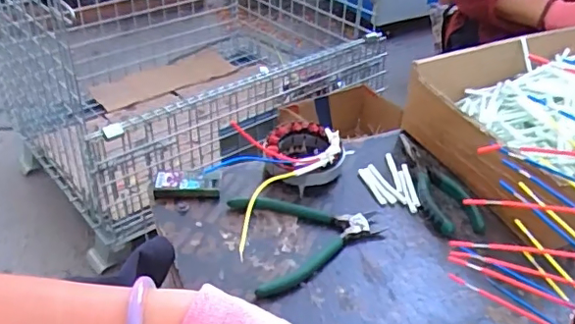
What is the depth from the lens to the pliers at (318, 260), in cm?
53.3
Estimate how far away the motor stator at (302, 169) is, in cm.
58.8
